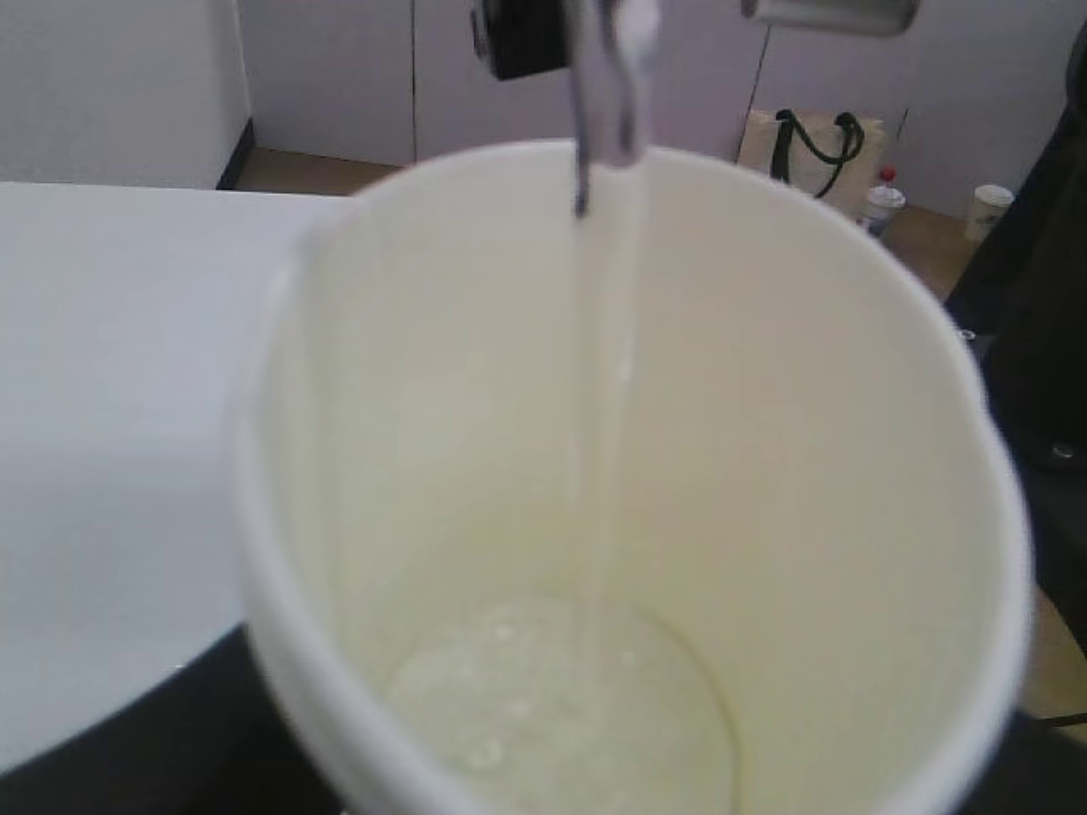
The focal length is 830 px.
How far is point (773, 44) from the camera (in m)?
1.87
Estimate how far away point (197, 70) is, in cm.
146.3
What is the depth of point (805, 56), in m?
1.90
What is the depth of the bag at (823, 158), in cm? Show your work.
True span ≈ 32.3 cm
Endpoints: (744, 139), (874, 171)
Apparent span = √((874 − 744)² + (171 − 139)²) = 134 px
Depth = focal length × true span / apparent span = 830 × 32.3 / 134 = 200.1 cm
